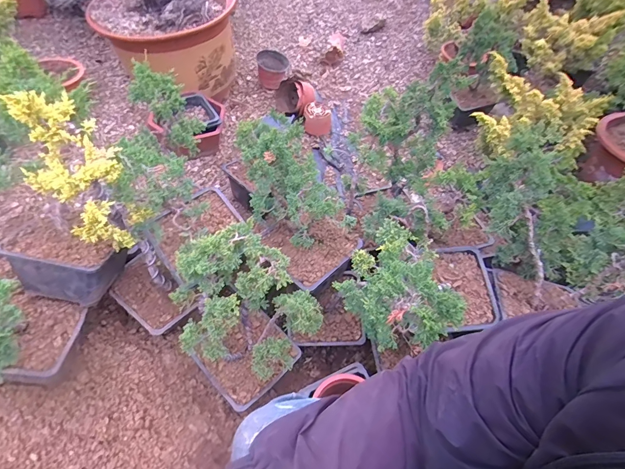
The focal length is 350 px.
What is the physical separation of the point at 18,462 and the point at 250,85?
1.429m

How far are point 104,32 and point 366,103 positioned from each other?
92.4 cm

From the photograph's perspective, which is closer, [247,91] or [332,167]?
[332,167]

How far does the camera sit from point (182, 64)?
1196 mm

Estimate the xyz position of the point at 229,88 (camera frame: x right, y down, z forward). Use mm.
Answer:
(-353, -620, 1501)

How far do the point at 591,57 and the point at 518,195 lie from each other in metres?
1.491

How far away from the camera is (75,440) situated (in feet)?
2.087

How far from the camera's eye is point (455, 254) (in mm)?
772

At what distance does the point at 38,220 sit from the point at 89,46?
117.2 centimetres

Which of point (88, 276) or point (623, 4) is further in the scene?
point (623, 4)

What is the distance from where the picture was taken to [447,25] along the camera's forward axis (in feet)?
4.614

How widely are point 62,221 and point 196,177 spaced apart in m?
0.545

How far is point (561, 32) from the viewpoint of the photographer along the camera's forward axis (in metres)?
1.464

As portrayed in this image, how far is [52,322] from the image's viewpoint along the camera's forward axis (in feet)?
2.130

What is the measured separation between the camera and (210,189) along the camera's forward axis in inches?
30.60

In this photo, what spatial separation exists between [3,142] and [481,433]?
31.92 inches

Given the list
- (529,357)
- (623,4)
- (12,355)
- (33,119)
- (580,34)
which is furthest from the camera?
(623,4)

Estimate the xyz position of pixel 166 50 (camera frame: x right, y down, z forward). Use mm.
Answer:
(-479, -604, 1163)

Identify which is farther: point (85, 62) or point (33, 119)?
point (85, 62)

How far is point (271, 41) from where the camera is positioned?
1.802 metres

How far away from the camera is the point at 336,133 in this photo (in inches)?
56.52

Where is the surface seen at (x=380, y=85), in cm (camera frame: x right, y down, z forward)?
(30.9, -67.6, 160.5)

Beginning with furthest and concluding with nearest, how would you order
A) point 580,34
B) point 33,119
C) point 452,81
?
point 580,34, point 452,81, point 33,119
